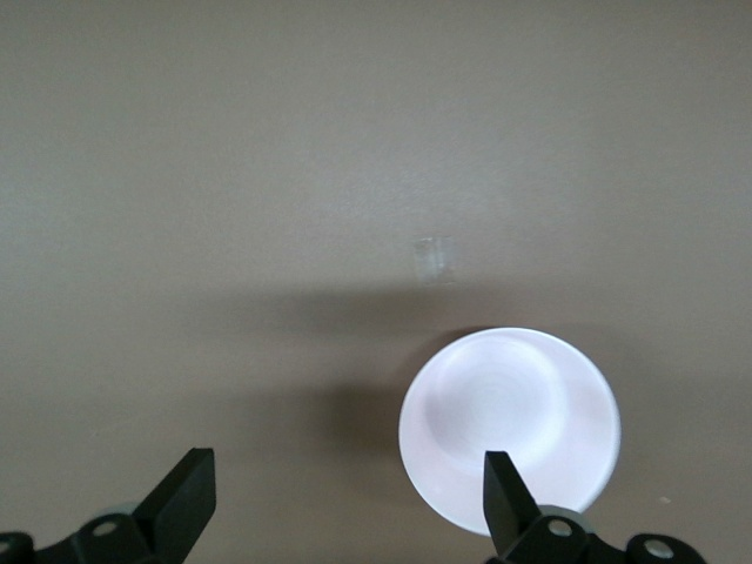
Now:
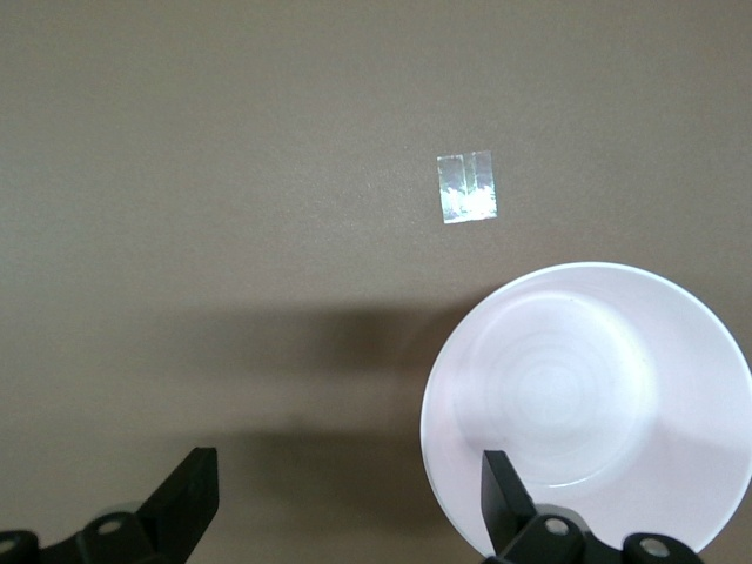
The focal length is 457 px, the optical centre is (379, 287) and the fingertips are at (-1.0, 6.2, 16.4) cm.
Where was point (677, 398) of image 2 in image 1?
[579, 415]
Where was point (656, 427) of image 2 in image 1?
[565, 430]
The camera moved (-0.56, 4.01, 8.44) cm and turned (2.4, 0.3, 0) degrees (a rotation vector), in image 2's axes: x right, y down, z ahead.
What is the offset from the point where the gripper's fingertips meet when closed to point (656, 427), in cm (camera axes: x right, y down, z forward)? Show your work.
Same point in image 1: (565, 430)
Lens distortion: small
With the camera's turn undone = (565, 430) rotated by (-2.4, -0.3, 0) degrees = (565, 451)
Parallax in x = 565 - 656 = -91 px
Pixels from centre = 565 - 379 = 186 px
Depth = (focal length · move right - pixels from centre · move ahead) / parallax = (457 · (-0.56) - 186 · 8.44) / (-91) = (-255.92 - 1569.84) / (-91) = -1825.76 / (-91) = 20.1 cm
Right of the camera = (x - centre x) · depth / focal length = (656 - 379) · 20.1 / 457 = 12.2 cm
Down from the camera = (y - centre y) · depth / focal length = (427 - 287) · 20.1 / 457 = 6.2 cm
From the fingertips = (right, down, depth) - fingertips = (12.2, 6.2, 20.1) - (-1.0, 6.2, 16.4) = (13.2, 0.0, 3.7) cm
Between the fingers? no
